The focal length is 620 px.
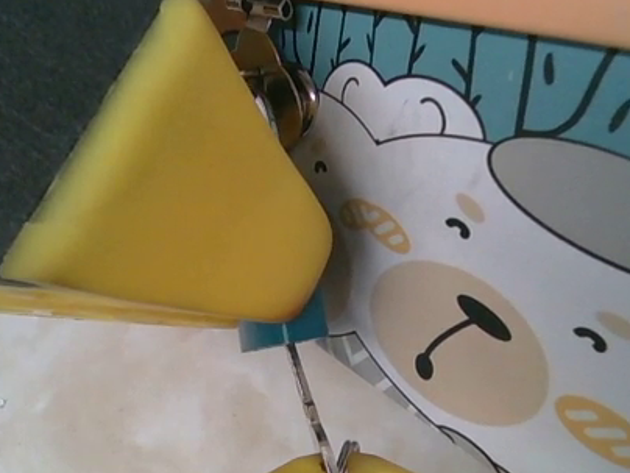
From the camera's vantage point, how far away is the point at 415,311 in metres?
0.091

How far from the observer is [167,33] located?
6.3 centimetres

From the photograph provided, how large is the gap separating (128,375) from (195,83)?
0.531 feet

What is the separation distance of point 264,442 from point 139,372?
0.053 m

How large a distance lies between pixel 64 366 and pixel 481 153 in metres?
0.185

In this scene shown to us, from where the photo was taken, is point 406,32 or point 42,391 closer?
point 406,32

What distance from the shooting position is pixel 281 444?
7.07 inches

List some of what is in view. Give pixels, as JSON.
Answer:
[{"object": "key", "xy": [309, 409]}]

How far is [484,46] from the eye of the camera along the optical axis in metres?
0.070

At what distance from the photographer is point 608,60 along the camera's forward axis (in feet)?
0.199

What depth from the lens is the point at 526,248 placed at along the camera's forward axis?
0.073 meters

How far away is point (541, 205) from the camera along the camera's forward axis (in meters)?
0.070

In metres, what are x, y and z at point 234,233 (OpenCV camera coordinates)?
(-0.010, 0.000, 0.073)

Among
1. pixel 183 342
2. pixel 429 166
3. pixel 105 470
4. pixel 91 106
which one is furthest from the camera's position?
pixel 183 342

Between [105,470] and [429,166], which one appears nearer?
[429,166]

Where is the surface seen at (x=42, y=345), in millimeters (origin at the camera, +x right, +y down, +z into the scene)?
(-98, 39, 221)

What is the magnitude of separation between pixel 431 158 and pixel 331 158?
0.065ft

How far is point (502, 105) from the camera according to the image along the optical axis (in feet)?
0.230
